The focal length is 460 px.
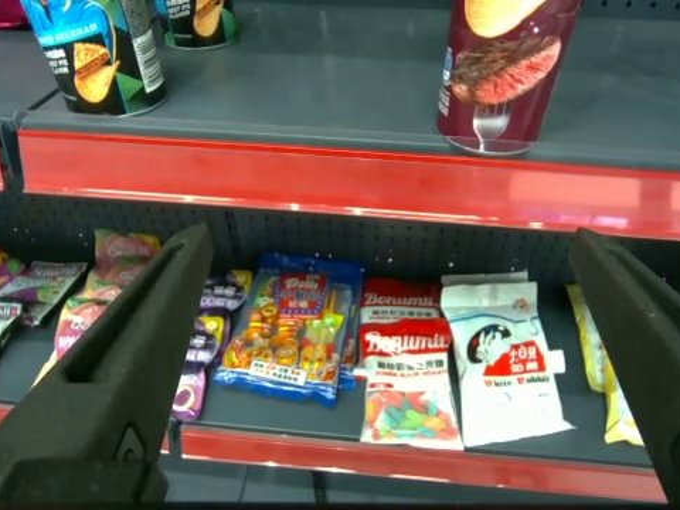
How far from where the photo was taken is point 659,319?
0.299 ft

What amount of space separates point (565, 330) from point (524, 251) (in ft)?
0.431

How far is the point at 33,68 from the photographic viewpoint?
38.2 cm

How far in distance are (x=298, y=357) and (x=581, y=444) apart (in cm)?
37.2

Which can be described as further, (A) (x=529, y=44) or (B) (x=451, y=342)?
(B) (x=451, y=342)

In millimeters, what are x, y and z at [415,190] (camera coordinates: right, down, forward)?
(47, -39, 283)

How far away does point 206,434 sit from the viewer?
0.583 meters

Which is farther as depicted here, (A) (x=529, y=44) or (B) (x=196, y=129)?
(B) (x=196, y=129)

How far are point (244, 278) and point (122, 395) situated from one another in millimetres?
655

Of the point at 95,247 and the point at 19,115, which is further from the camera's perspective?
the point at 95,247

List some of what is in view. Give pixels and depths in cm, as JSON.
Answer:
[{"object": "maroon can", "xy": [502, 71], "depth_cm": 24.3}]

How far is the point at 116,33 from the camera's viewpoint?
28.8cm

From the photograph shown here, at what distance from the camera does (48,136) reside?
0.307 m

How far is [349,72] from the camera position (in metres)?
0.365

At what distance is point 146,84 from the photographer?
0.314 m

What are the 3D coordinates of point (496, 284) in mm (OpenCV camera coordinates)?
(223, 42, 648)

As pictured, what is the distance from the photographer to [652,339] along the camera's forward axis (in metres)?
0.091

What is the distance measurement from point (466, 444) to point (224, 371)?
32.1 cm
